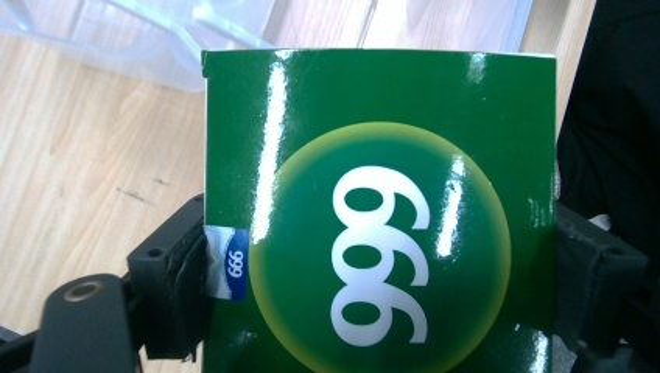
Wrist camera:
[request] What distance separates the point at (77,122) from the camera in mm? No need to be exact. Spell it out.
[reply] Three hundred eleven millimetres
[request] Okay, the glossy green cardboard box near (382,226) versus the light wooden tabletop near (86,156): which one's closer to the camera?
[reply] The glossy green cardboard box
[request] From this vantage point, how far off is the point at (478,108) in mm? No need to be exact. Spell it out.
[reply] Seventy millimetres
[request] depth of the point at (442,19) relative to the point at (512,355), how much more
(in mm) No need to be exact. Spell it out.
[reply] One hundred ninety-six millimetres
[request] Estimate the real-world distance between the glossy green cardboard box near (382,226) and the point at (75,176). (in mm) No need to be exact. Spell it out.
[reply] Three hundred thirty-eight millimetres
